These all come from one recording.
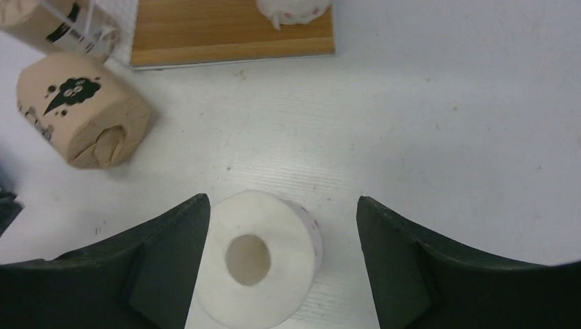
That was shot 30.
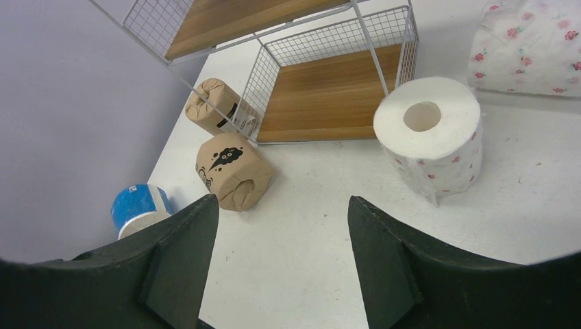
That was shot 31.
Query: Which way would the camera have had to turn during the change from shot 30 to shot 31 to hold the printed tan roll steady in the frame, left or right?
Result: right
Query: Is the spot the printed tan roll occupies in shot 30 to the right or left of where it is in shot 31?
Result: left
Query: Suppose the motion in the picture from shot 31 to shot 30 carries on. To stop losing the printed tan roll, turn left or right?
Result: left
